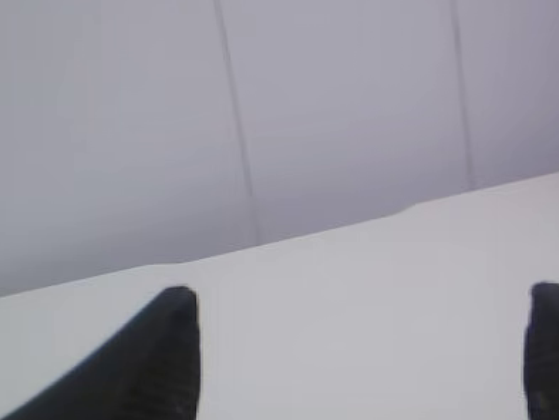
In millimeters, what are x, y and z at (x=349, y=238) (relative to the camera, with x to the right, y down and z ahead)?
(97, 40, 974)

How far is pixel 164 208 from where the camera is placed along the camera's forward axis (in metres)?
0.983

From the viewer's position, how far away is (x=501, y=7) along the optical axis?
39.40 inches

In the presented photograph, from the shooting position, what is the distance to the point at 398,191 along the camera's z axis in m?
1.053

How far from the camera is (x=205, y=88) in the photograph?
94.4 cm

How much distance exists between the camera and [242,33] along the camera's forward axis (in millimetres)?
932

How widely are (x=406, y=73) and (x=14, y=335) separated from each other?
23.86 inches

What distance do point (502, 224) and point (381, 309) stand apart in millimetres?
283

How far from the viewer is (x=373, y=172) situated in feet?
3.394

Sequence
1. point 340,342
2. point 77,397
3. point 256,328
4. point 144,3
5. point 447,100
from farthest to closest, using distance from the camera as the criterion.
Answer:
point 447,100 > point 144,3 > point 256,328 > point 340,342 > point 77,397

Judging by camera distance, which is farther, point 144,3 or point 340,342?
point 144,3

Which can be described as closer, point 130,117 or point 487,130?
point 130,117

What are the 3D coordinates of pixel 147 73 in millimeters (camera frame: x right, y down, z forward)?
(-172, -179, 923)

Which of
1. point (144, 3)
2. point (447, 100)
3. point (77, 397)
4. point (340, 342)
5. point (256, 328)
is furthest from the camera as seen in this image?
point (447, 100)

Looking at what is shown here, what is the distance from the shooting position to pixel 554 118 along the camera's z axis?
107.7cm

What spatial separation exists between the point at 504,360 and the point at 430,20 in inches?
21.54

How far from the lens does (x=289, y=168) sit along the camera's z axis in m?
1.003

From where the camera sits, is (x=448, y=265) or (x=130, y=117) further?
(x=130, y=117)

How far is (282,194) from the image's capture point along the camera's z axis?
1.013m

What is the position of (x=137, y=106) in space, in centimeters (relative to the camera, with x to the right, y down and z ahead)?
(-18.6, -13.7, 93.3)

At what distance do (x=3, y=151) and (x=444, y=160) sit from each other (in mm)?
612

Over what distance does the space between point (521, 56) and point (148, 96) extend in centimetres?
55.6

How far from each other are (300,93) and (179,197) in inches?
8.66
